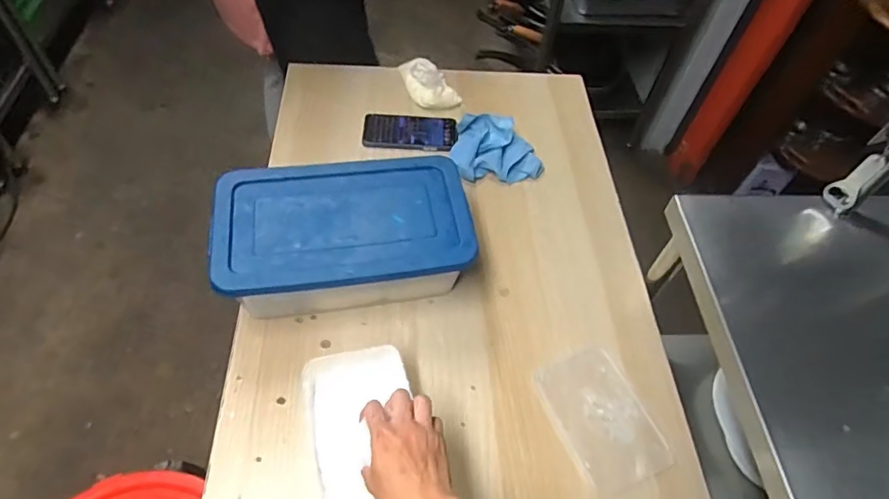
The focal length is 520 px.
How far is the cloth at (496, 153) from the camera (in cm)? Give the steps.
Endpoints: (449, 156), (538, 157)
Actual size ≈ 15.8 cm
Size in pixels = sqrt((538 - 449)^2 + (157 - 156)^2) = 89 px
Depth = focal length * actual size / size in pixels = 520 * 15.8 / 89 = 92.3 cm
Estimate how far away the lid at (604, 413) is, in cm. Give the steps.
Endpoints: (562, 357), (638, 482)
Actual size ≈ 19.1 cm
Size in pixels = sqrt((638 - 562)^2 + (482 - 357)^2) = 146 px
Depth = focal length * actual size / size in pixels = 520 * 19.1 / 146 = 68.0 cm
